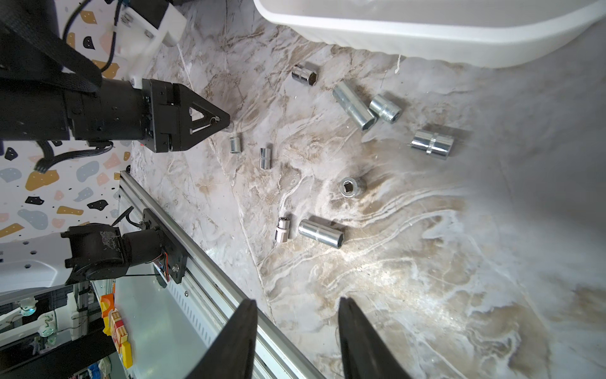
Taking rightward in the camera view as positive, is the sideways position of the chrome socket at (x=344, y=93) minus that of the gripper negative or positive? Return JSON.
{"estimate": "positive"}
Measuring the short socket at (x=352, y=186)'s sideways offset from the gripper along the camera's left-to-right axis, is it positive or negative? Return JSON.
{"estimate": "positive"}
